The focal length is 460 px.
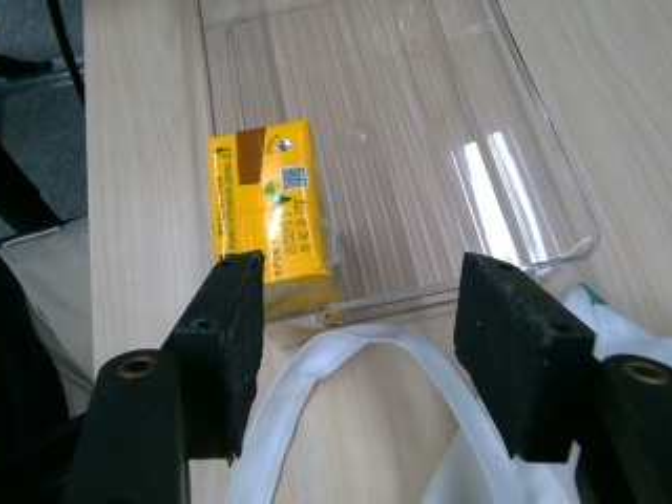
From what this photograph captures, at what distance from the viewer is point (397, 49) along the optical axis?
327 mm

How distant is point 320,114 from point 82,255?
0.784ft

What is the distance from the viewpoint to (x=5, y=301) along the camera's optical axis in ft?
1.18

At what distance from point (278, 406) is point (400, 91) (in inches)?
8.58

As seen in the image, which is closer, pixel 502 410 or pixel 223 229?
pixel 502 410

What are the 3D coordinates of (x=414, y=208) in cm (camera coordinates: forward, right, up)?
(28.3, 4.8, 2.6)

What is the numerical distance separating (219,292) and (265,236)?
7.8cm

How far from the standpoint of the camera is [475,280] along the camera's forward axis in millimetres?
94

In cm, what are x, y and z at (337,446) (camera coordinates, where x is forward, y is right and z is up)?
(23.9, 0.0, -10.2)

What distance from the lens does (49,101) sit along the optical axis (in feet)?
3.77

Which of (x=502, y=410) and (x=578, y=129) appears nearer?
(x=502, y=410)

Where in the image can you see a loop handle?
[366, 347]

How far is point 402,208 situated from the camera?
0.929 ft

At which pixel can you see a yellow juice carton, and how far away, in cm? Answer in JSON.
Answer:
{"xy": [267, 217], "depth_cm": 16.1}

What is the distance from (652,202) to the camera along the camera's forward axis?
0.904 ft

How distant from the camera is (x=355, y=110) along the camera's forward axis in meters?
0.31

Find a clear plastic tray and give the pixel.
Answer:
(526, 137)

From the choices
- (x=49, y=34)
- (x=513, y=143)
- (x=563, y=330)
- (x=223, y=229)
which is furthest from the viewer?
(x=49, y=34)

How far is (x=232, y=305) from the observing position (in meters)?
0.08

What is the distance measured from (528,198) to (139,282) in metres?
0.24
